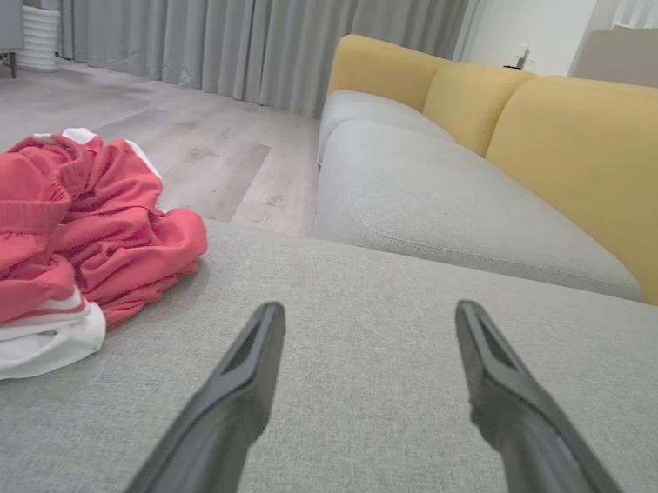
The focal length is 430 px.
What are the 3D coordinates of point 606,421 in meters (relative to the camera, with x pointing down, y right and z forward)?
(0.119, 0.189, 0.262)

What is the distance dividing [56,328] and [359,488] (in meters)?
0.181

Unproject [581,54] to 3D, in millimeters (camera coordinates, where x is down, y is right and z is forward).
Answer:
(-775, 1012, 1660)

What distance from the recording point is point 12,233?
23.2 centimetres

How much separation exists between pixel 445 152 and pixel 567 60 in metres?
0.979

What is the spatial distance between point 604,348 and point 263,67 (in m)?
3.622

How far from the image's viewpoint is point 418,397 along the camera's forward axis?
0.255 metres

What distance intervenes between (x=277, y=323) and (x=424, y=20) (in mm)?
3867

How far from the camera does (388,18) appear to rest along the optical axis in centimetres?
342.8

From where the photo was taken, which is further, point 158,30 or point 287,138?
point 158,30

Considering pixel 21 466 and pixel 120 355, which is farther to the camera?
pixel 120 355

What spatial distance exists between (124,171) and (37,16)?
3.082 m

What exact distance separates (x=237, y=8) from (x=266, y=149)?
1707mm

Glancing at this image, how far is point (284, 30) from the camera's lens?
345.9 centimetres

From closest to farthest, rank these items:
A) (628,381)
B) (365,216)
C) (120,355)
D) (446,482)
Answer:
1. (446,482)
2. (120,355)
3. (628,381)
4. (365,216)

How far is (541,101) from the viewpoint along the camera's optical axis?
1.333 m

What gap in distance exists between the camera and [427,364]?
11.25 inches

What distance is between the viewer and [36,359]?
223 millimetres

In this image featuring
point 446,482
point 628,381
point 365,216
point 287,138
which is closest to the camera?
point 446,482

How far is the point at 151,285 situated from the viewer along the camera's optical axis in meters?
0.291

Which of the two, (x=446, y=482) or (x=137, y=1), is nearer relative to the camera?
(x=446, y=482)

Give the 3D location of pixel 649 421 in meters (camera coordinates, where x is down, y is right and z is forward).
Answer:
(0.125, 0.229, 0.270)

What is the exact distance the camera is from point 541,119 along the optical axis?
4.247 ft
